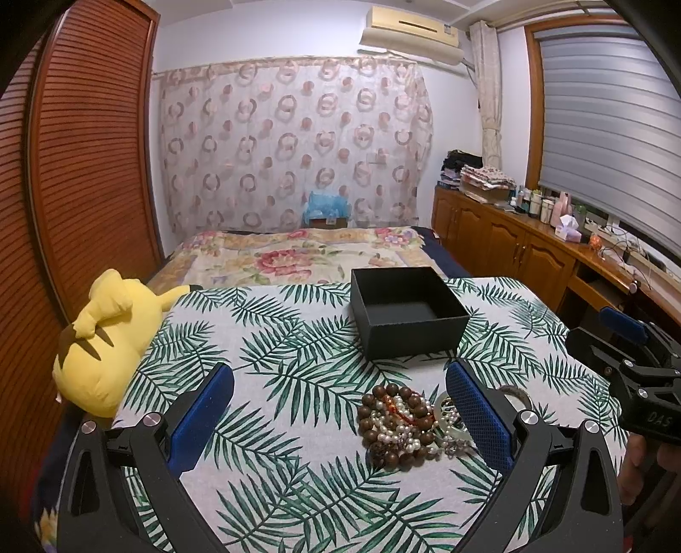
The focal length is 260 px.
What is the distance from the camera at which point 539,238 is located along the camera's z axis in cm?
110.7

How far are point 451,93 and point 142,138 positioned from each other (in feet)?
7.726

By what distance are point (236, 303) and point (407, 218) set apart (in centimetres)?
205.4

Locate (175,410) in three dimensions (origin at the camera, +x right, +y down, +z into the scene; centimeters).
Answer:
(-5.4, 4.0, 6.7)

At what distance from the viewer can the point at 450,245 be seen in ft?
6.727

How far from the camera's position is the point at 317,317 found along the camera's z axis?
14.78 inches

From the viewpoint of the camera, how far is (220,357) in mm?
297

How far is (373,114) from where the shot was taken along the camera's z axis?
5.798 feet

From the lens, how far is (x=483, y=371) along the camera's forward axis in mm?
284

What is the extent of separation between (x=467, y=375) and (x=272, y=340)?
0.278 m

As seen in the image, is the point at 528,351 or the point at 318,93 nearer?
the point at 528,351

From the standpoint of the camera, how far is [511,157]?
158.0cm

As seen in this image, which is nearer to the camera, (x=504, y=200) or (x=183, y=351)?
(x=183, y=351)

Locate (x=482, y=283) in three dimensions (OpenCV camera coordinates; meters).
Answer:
(0.284, -0.013, 0.469)

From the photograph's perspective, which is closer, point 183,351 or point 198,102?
point 183,351

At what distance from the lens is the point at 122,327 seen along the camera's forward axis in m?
0.466

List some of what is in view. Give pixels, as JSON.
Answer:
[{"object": "yellow plush toy", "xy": [102, 340]}]

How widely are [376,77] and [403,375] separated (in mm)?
2260
